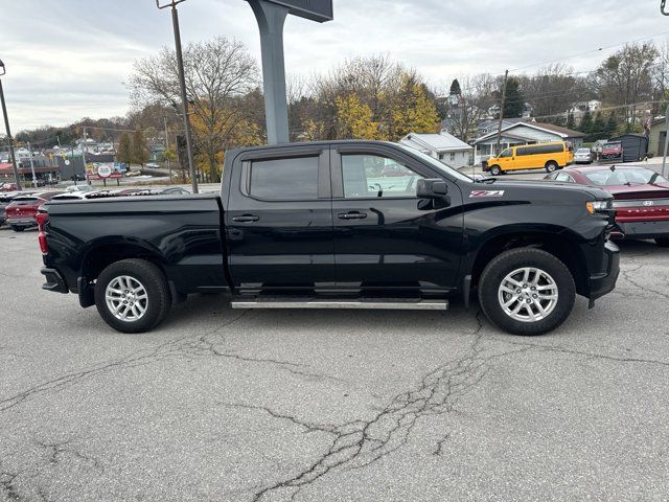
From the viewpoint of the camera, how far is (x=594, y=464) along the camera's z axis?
8.32 ft

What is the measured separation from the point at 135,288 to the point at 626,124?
74.4 m

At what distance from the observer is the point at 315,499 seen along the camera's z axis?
7.78 feet

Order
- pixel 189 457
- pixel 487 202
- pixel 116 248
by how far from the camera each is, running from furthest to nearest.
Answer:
pixel 116 248 > pixel 487 202 > pixel 189 457

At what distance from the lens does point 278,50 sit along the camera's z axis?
34.9 feet

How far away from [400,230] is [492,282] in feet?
3.28

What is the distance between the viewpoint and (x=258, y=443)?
288 centimetres

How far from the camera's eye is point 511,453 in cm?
267

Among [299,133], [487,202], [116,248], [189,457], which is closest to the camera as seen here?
[189,457]

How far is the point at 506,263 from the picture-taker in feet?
14.2

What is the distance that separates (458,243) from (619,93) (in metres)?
76.2

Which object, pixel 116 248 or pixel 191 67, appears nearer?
pixel 116 248

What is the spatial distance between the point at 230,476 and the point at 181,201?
2.99m

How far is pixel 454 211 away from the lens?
4.36 metres

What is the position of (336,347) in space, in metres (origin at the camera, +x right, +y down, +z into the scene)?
(0.01, 0.92, 4.38)

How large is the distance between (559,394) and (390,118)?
150 ft

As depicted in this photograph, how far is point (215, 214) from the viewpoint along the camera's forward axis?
15.4ft

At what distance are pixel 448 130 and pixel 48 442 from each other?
71906mm

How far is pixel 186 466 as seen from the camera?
268 centimetres

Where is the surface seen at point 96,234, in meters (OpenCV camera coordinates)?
(-2.52, -0.17, 4.87)

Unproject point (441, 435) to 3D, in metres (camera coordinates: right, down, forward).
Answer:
(0.67, 1.16, 2.89)

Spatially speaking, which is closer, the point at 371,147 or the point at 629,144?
the point at 371,147
